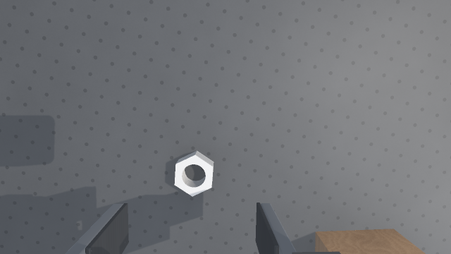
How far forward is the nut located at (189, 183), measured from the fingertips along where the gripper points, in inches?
1.9in

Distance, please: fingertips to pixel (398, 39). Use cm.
18.4cm

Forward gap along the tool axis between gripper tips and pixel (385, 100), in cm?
5.3cm

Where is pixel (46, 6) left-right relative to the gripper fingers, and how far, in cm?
10.2cm to the left

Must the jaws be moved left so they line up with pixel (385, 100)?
nope

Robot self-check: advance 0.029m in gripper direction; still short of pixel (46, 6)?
yep

